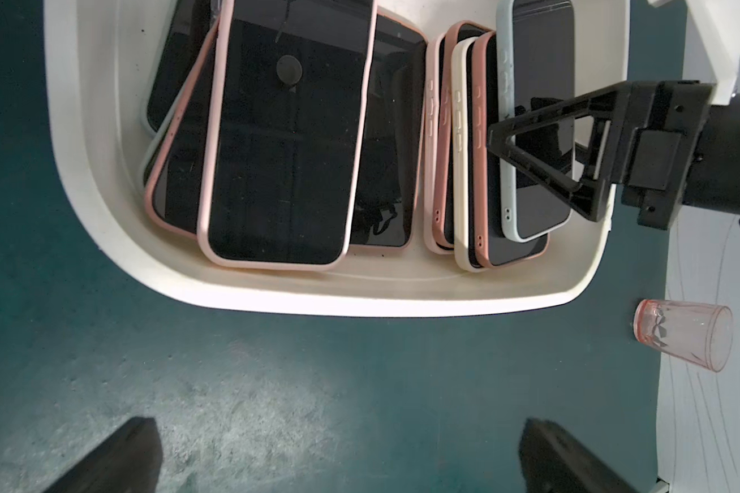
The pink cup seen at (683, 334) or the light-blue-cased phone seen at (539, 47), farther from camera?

It would be the pink cup.

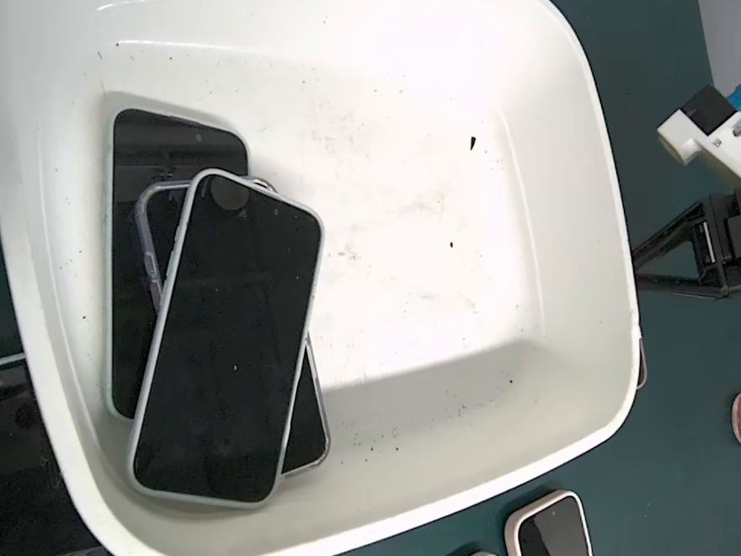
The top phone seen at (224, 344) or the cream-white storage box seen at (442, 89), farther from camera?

It would be the cream-white storage box.

